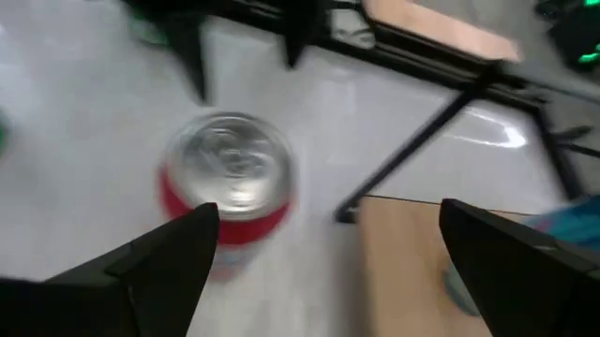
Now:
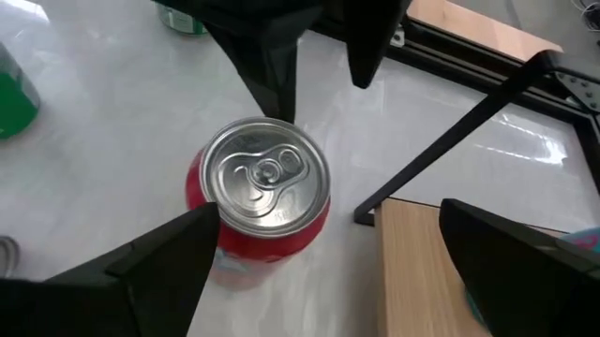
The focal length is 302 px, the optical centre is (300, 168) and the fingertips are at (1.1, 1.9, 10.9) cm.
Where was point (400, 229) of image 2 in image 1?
[381, 225]
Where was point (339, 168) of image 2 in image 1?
[315, 168]
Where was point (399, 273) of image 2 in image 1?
[383, 267]
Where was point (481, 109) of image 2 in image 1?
[446, 110]
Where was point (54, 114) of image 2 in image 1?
[24, 136]
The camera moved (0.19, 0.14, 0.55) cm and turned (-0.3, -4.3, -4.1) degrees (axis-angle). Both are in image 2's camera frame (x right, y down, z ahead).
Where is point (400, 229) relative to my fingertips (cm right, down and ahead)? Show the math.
Same point in image 1: (381, 225)
Lens distortion: small
Corrected for the turn = (381, 225) rotated by (0.3, 4.3, 4.1) degrees = (401, 231)
Shift in y = 231 - 229 = 2 px, too small to triangulate
Estimated depth ≈ 21.3 cm
Right of the camera ≈ 7.2 cm
Down from the camera ≈ 4.4 cm
Offset = (right, down, depth) - fingertips = (7.2, 4.4, 21.3) - (1.1, 1.9, 10.9) = (6.1, 2.5, 10.4) cm
If I closed now, would that point be between the fingertips? no
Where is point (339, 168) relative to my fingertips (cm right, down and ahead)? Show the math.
Same point in image 1: (315, 168)
Lens distortion: small
Corrected for the turn = (315, 168) rotated by (0.3, 4.3, 4.1) degrees = (338, 168)
Shift in x = 338 - 339 = -1 px, too small to triangulate
Estimated depth ≈ 27.9 cm
Right of the camera = (x - centre x) * depth / focal length = (339 - 300) * 27.9 / 302 = 3.6 cm
Down from the camera = (y - centre y) * depth / focal length = (168 - 168) * 27.9 / 302 = 0.0 cm
Offset = (right, down, depth) - fingertips = (3.6, 0.0, 27.9) - (1.1, 1.9, 10.9) = (2.5, -1.9, 17.0) cm
If I closed now, would that point be between the fingertips? no
